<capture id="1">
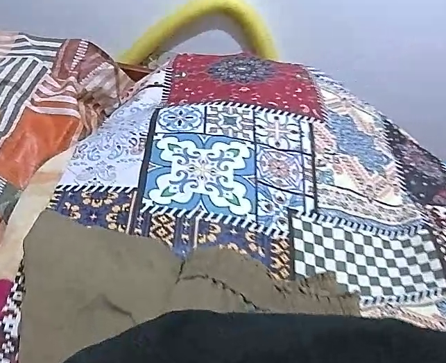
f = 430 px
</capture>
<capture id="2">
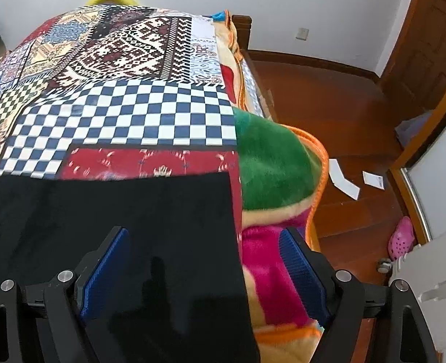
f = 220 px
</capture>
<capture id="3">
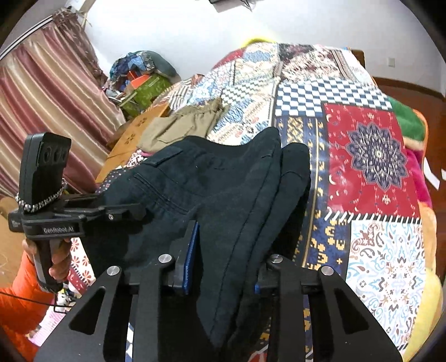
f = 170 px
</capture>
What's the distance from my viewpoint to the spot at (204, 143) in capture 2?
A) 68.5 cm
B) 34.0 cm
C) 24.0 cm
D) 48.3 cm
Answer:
C
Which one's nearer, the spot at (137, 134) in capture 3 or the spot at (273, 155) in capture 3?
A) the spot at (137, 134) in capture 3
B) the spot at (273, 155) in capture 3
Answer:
B
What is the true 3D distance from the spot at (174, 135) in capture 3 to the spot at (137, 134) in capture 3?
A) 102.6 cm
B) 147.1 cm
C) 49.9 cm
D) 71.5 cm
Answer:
C
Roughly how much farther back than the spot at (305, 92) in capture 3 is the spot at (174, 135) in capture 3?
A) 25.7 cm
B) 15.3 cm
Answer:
B
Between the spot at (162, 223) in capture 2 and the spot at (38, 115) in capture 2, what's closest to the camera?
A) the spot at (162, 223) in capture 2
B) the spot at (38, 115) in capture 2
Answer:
A
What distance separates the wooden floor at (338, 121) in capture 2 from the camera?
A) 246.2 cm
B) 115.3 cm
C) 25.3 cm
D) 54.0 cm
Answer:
B
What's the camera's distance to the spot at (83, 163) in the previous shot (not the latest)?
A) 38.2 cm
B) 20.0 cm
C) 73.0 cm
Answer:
B
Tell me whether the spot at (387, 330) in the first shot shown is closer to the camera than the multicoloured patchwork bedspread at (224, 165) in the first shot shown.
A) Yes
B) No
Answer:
A
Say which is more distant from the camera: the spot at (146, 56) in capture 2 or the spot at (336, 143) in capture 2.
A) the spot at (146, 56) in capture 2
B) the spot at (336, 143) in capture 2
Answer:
B
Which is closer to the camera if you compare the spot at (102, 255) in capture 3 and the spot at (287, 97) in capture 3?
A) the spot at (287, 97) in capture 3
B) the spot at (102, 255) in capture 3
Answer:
B
